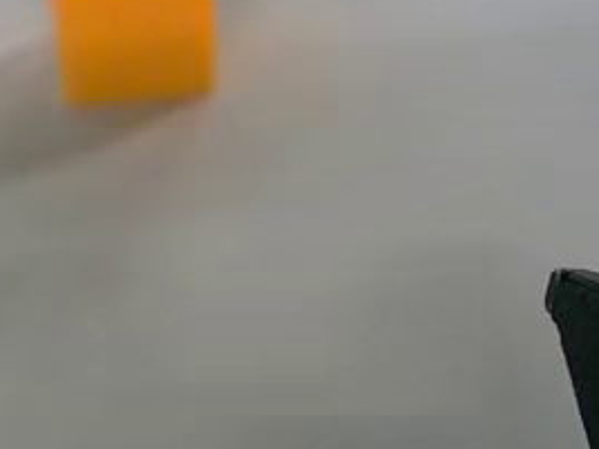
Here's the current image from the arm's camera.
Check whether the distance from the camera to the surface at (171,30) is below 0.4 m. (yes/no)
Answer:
yes
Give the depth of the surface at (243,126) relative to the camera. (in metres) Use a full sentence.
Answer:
Measured from the camera, the surface at (243,126) is 0.188 m away.
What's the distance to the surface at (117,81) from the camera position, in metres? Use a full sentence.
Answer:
In this image, the depth of the surface at (117,81) is roughly 0.190 m.
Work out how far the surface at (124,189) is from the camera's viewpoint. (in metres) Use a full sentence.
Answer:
Along the camera's viewing axis, the surface at (124,189) is 0.172 m out.
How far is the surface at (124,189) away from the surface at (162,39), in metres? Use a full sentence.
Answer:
distance from the surface at (124,189) to the surface at (162,39) is roughly 0.035 m
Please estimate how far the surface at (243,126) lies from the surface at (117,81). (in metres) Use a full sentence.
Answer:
The vector from the surface at (243,126) to the surface at (117,81) has a length of 0.029 m.
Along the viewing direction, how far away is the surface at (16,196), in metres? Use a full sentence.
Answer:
The surface at (16,196) sits 0.168 m from the camera.
